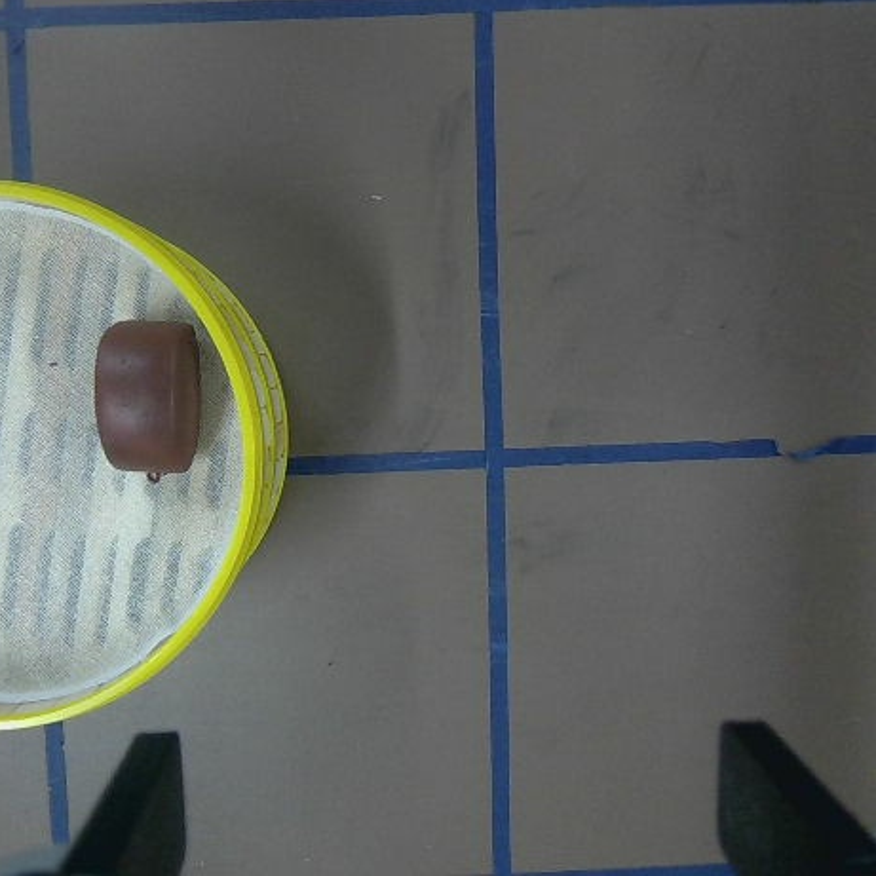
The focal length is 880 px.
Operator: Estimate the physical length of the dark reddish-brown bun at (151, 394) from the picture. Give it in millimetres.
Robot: 62 millimetres.
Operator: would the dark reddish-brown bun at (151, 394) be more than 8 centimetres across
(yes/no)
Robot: No.
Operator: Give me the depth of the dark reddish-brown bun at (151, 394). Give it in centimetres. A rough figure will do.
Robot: 35 centimetres.
